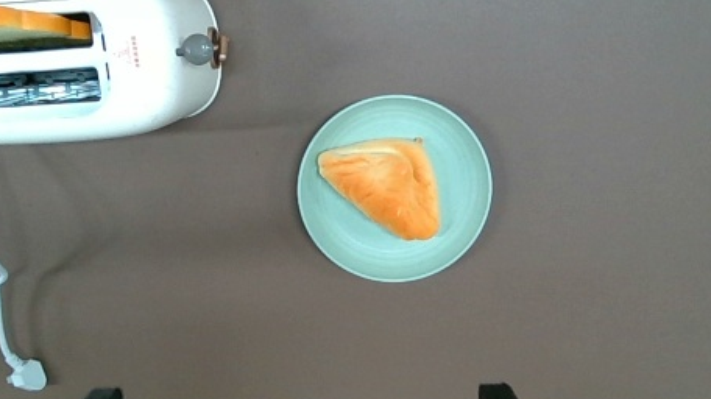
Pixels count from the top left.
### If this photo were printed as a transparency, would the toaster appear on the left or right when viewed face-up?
left

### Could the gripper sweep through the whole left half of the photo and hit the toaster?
yes

